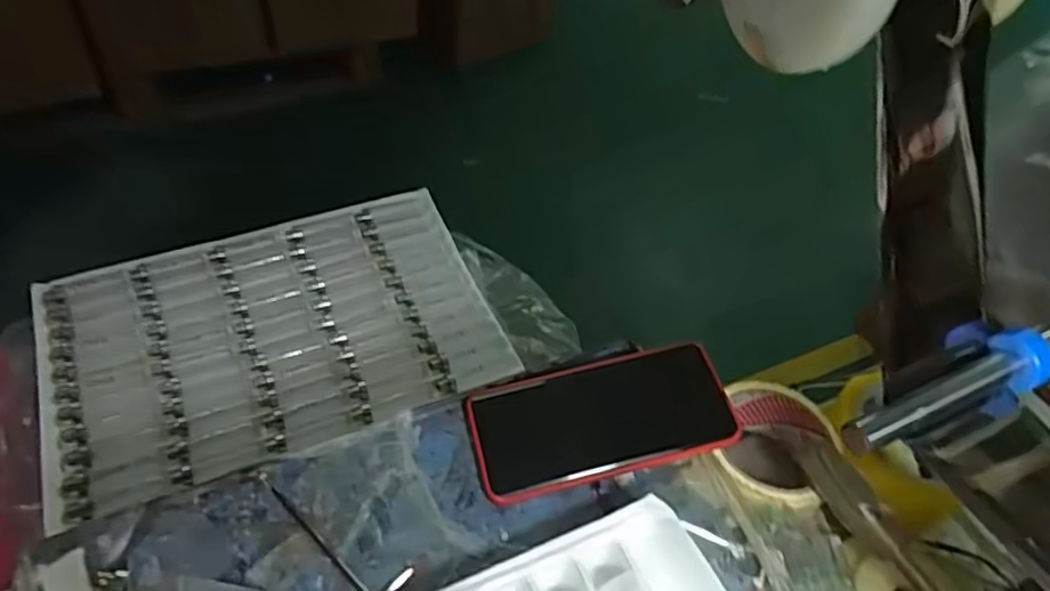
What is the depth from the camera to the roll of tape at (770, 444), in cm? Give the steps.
Opposite edges: (779, 384), (779, 503)
Actual size across the view ~ 8.1 cm
Size in pixels = 503 - 384 = 119 px
Focal length ~ 700 px
Distance from the camera = focal length * actual size / size in pixels = 700 * 8.1 / 119 = 47.6 cm
